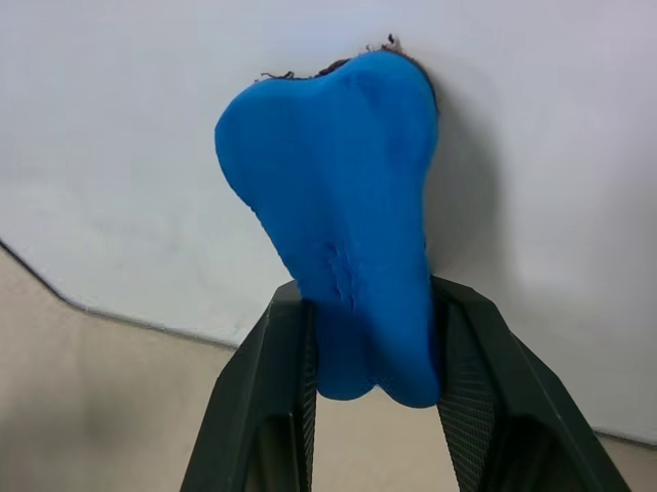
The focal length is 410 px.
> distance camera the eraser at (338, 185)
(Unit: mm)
73 millimetres.
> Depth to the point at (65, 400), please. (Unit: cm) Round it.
Somewhere near 19 centimetres.
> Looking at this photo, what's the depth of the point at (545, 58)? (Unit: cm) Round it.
I'd say 7 centimetres.
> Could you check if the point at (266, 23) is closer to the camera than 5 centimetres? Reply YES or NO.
NO.
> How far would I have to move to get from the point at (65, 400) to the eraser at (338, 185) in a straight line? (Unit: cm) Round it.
Roughly 19 centimetres in a straight line.
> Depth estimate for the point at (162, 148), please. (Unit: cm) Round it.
I'd estimate 10 centimetres.
